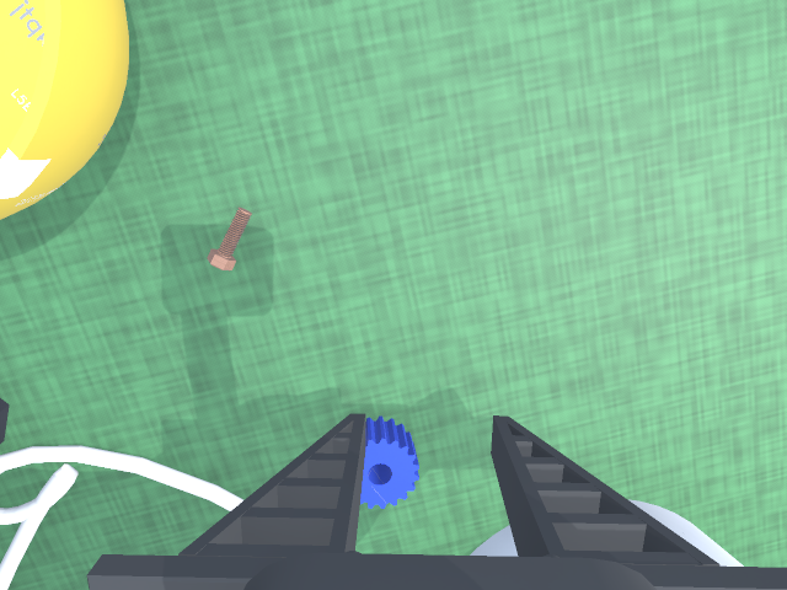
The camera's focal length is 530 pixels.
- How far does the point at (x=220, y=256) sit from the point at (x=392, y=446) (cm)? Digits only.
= 8.8
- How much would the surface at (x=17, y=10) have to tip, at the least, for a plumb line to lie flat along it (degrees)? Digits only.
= 90
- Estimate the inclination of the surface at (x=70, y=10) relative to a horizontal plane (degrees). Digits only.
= 90
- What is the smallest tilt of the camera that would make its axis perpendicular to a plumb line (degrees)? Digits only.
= 74
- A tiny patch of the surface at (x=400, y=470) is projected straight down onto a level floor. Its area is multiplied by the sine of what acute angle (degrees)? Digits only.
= 90
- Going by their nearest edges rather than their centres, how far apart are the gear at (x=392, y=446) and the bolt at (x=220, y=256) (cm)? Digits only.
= 7.3
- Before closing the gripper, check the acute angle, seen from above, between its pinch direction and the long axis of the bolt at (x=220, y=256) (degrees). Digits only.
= 62
